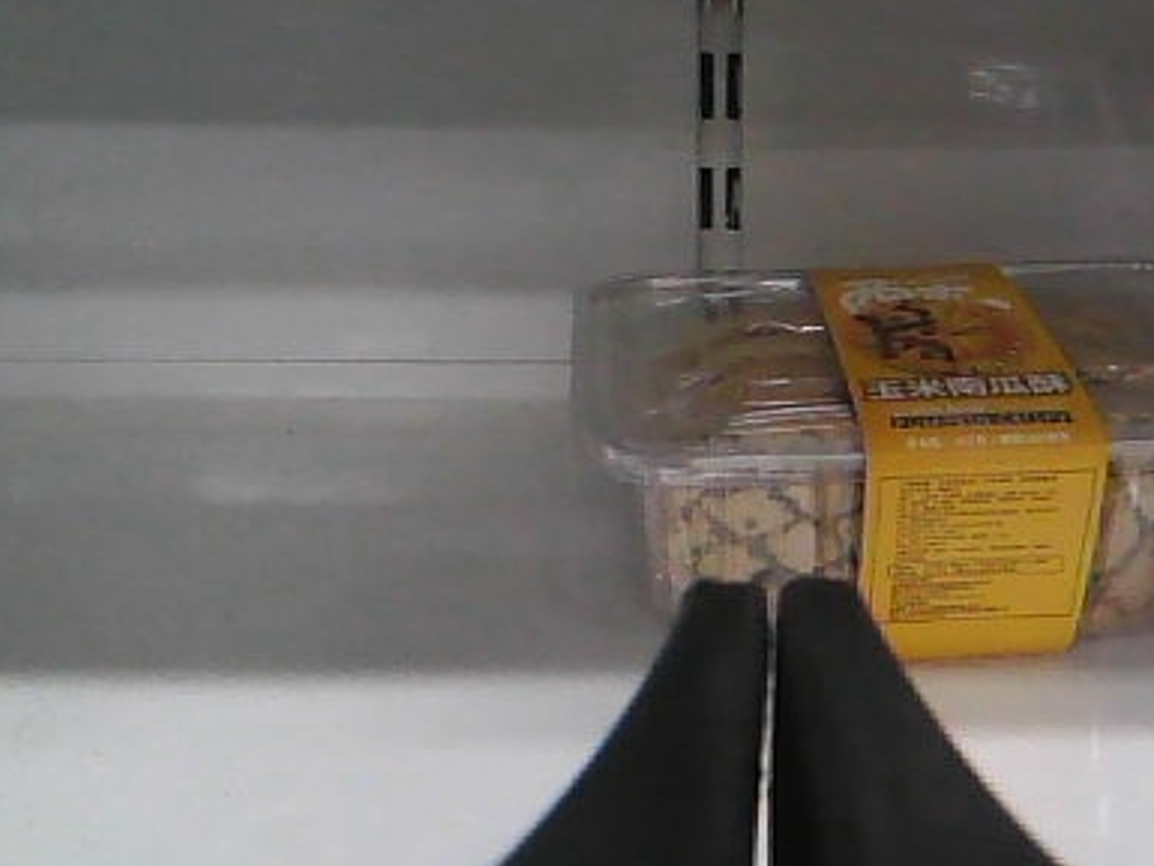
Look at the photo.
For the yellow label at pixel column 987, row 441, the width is 7.2 cm.
